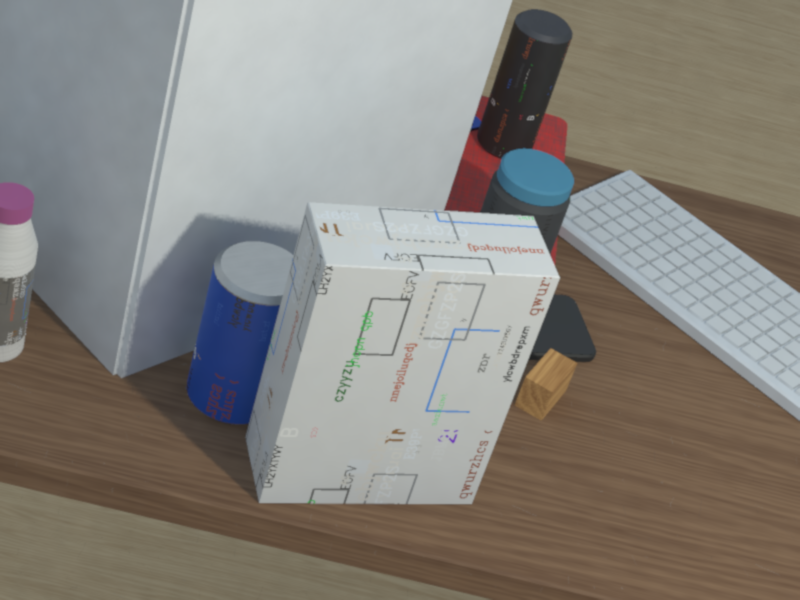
Q1. What's the 3D distance the block at <545, 384> to the can at <237, 329>? (in m) Tell me briefly.
A1. They're about 0.26 m apart.

Q2. How far from the camera would you say the box at <396, 354> is? (in m) Tell me briefly.
A2. Approximately 1.11 m.

Q3. Work out how far pixel <234, 400> is from the camera's viewpoint. (in m) Tell me briefly.
A3. Close to 1.21 m.

Q4. Which is further into the scene, the can at <237, 329> or pixel <744, 77>? Tell me briefly.
A4. Pixel <744, 77>, it's more distant.

Q5. Give me the range from the camera to the block at <545, 384>. (in m) Tell me briefly.
A5. 1.30 m or so.

